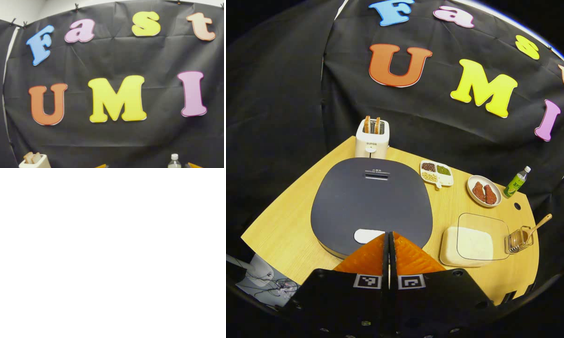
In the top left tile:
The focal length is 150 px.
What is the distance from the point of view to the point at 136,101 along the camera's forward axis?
0.862 metres

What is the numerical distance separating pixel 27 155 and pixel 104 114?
1.820ft

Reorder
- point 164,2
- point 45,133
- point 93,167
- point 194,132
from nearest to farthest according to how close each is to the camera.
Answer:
point 194,132
point 93,167
point 45,133
point 164,2

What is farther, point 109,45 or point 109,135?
point 109,45

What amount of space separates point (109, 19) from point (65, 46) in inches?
15.25

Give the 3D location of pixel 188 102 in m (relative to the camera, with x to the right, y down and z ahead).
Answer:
(0.456, 0.113, 0.777)

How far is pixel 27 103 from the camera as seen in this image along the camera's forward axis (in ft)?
3.128

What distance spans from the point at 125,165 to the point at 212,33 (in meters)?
1.239

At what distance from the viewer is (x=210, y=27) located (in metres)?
0.883

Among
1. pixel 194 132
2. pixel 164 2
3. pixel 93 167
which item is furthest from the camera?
pixel 164 2

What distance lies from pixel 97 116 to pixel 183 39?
826 mm

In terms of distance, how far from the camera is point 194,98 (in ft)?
2.536

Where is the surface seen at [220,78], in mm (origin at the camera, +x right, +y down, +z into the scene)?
(701, -75, 769)

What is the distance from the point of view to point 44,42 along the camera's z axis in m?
1.048

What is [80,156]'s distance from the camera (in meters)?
0.825

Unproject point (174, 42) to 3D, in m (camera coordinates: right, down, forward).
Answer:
(0.406, -0.337, 0.903)

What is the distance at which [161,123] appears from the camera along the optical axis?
2.569 ft

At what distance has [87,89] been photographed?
937 millimetres

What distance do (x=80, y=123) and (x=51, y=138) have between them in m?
0.263

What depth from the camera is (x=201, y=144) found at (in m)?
0.687

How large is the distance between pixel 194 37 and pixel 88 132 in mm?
1035

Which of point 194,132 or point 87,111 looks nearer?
point 194,132

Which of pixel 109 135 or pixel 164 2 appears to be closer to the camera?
pixel 109 135
